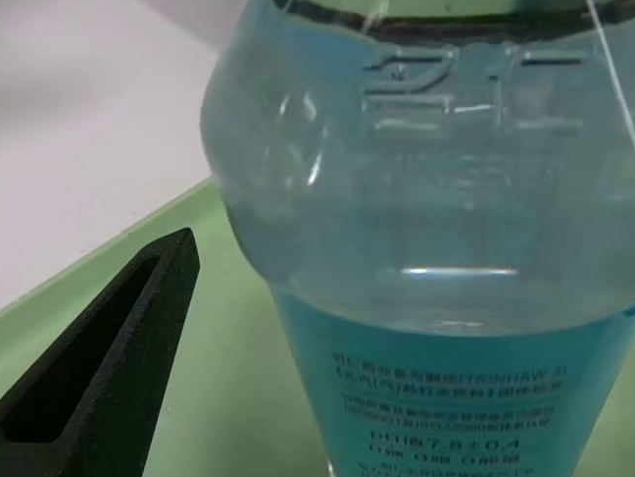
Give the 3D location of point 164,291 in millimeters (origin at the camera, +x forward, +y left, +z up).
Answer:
(105, 24, -9)

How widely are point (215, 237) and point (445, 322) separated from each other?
171mm

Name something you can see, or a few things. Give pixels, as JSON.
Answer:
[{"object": "clear bottle", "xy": [458, 351]}]

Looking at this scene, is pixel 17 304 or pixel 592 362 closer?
pixel 592 362

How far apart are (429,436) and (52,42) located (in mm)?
323

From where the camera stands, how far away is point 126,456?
88mm

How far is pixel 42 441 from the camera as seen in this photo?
3.20 inches

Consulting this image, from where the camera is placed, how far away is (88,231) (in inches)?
9.87

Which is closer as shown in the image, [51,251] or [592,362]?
[592,362]

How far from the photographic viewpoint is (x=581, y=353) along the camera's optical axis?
7.8 cm

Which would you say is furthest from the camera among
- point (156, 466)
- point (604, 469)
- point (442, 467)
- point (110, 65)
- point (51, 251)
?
point (110, 65)

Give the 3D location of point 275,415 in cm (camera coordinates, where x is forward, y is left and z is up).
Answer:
(18.6, 1.2, -5.2)

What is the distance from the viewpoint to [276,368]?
196mm

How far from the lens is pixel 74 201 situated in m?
0.263

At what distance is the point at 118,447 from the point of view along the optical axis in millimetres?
85

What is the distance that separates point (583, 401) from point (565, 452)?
18 millimetres

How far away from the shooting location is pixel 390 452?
0.342 feet

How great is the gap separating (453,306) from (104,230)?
0.658 feet
